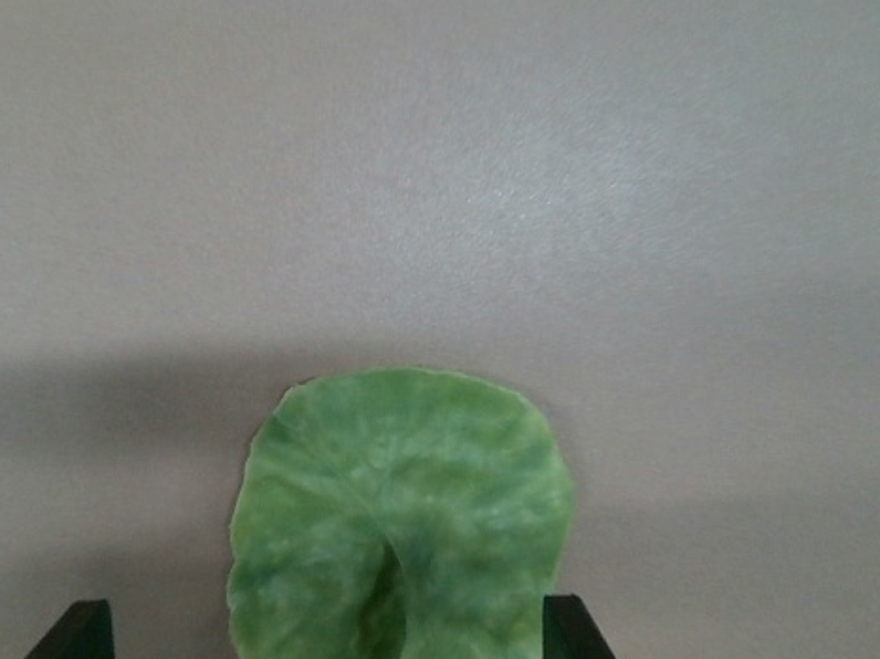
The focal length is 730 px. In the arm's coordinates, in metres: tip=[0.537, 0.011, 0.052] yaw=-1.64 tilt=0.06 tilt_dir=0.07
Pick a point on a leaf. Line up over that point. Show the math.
Leaf: pixel (397, 550)
Going straight down, the gripper lands at: (340, 546)
Error right in the picture ≈ 0.016 m
Error up in the picture ≈ 0.000 m
Picture right, in the arm's axes = (cos(yaw), sin(yaw)) = (cos(-1.64), sin(-1.64)) = (-0.069, -0.998)
Picture up, in the arm's axes = (-sin(yaw), cos(yaw)) = (0.998, -0.069)
Move = error right * picture right + error up * picture up = 0.016 * (-0.069, -0.998) + 0.000 * (0.998, -0.069) = (-0.001, -0.016) m
New position = tip + move = (0.537, 0.011) + (-0.001, -0.016) = (0.536, -0.005) m
Distance to move = sqrt((-0.001)^2 + (-0.016)^2) = 0.016 m
Lined up to begin with (within 0.02 m)? 0.016 < 0.02, so yes
